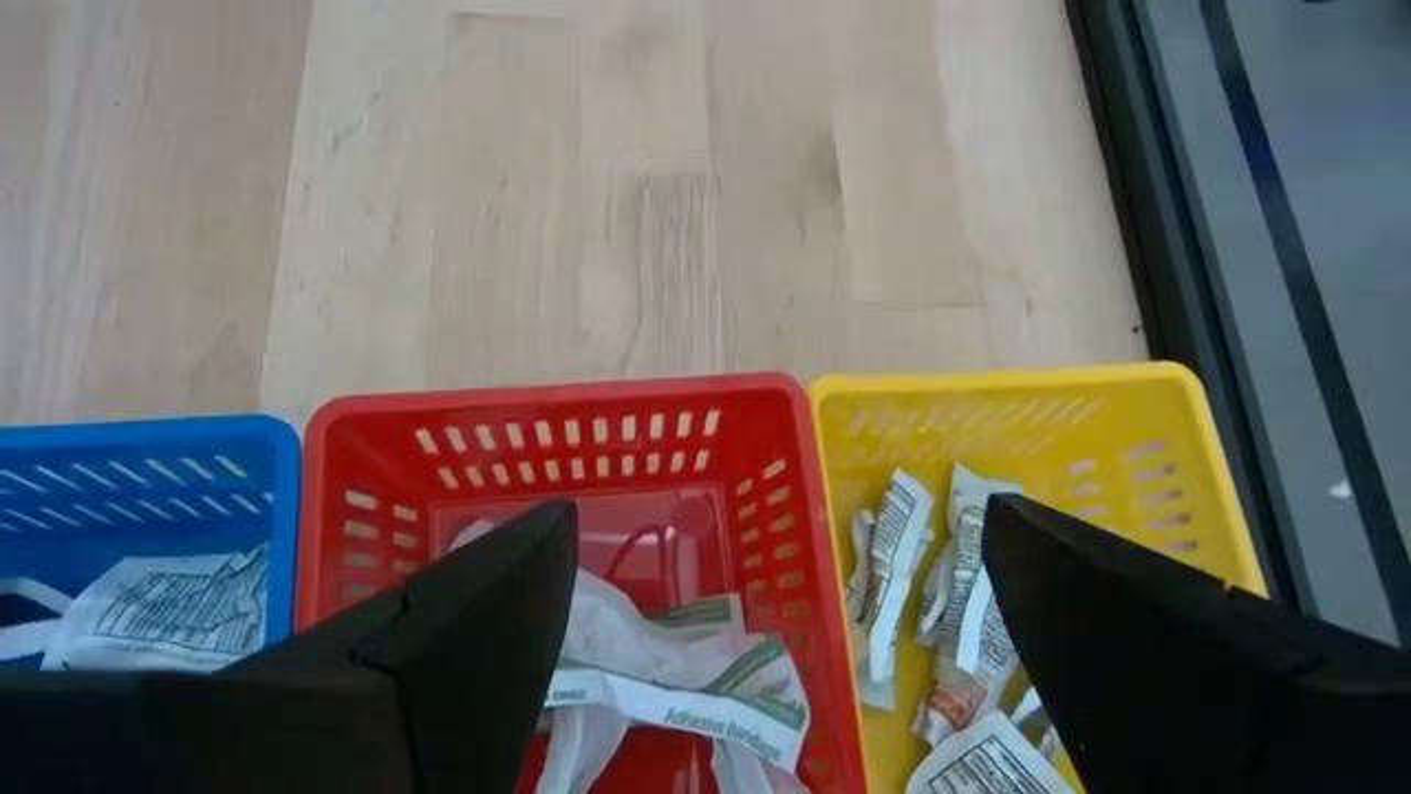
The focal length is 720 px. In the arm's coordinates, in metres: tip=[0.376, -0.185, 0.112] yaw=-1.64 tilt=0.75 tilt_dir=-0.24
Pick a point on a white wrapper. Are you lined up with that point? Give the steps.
White wrapper: at (702, 711)
Where the gripper would land, going straight down: (686, 599)
Error right in the picture ≈ -0.001 m
Error up in the picture ≈ -0.028 m
Picture right, in the arm's axes = (cos(yaw), sin(yaw)) = (cos(-1.64), sin(-1.64)) = (-0.069, -0.998)
Picture up, in the arm's axes = (-sin(yaw), cos(yaw)) = (0.998, -0.069)
Move = error right × picture right + error up × picture up = -0.001 × (-0.069, -0.998) + (-0.028) × (0.998, -0.069) = (-0.028, 0.003) m
New position = tip + move = (0.376, -0.185) + (-0.028, 0.003) = (0.348, -0.182) m
Distance to move = √((-0.028)² + 0.003²) = 0.028 m
Lined up (within 0.02 m)? 0.028 ≥ 0.02, so no
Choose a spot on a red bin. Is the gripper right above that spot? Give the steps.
Red bin: at (554, 444)
Where the gripper would land, going straight down: (686, 599)
Error right in the picture ≈ -0.038 m
Error up in the picture ≈ 0.033 m
Picture right, in the arm's axes = (cos(yaw), sin(yaw)) = (cos(-1.64), sin(-1.64)) = (-0.069, -0.998)
Picture up, in the arm's axes = (-sin(yaw), cos(yaw)) = (0.998, -0.069)
Move = error right × picture right + error up × picture up = -0.038 × (-0.069, -0.998) + 0.033 × (0.998, -0.069) = (0.036, 0.036) m
New position = tip + move = (0.376, -0.185) + (0.036, 0.036) = (0.412, -0.149) m
Distance to move = √(0.036² + 0.036²) = 0.051 m
Lined up (within 0.02 m)? 0.051 ≥ 0.02, so no
